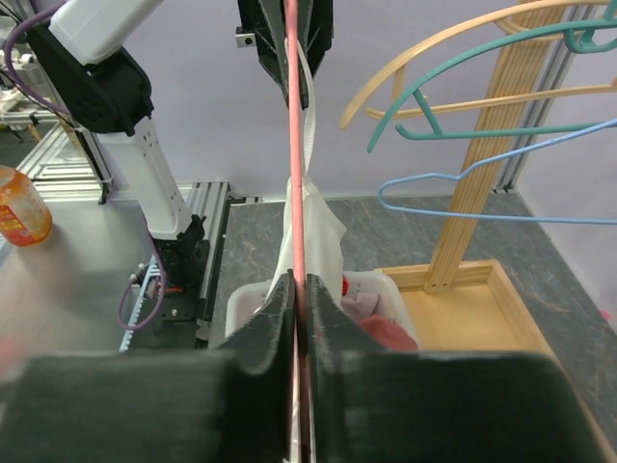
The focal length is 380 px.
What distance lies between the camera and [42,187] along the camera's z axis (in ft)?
3.16

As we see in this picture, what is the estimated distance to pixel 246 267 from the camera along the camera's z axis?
766mm

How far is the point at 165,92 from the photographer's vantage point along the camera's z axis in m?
0.80

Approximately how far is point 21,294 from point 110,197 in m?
0.30

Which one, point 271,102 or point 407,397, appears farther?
point 271,102

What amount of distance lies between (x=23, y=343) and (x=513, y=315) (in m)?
0.85

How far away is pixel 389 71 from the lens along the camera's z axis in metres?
0.37

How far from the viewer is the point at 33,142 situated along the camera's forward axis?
3.848ft

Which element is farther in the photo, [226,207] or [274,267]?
[226,207]

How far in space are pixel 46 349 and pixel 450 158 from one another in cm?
93.9

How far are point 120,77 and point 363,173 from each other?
0.63 metres

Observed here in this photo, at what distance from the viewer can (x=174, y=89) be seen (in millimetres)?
797

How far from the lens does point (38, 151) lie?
1.09 metres

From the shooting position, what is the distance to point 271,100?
820 mm

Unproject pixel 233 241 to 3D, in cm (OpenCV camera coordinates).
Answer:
(-15.9, 2.0, 82.0)

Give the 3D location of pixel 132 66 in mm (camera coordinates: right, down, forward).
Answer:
(-221, -211, 474)

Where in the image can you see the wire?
[293,146]

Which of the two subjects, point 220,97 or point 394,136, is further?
point 394,136
